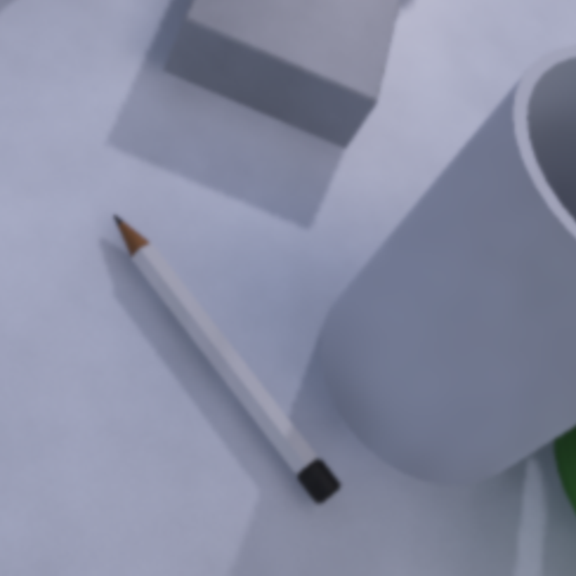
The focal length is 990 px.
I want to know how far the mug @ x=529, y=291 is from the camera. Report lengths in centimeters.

Roughly 20.1 centimeters.

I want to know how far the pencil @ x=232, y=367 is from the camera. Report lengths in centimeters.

Roughly 25.4 centimeters.

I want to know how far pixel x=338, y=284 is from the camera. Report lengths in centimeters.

Roughly 28.9 centimeters.

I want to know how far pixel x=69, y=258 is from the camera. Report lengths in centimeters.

Roughly 26.0 centimeters.

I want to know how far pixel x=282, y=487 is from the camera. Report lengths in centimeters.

Roughly 25.1 centimeters.

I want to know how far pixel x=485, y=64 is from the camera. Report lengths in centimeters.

Roughly 36.2 centimeters.

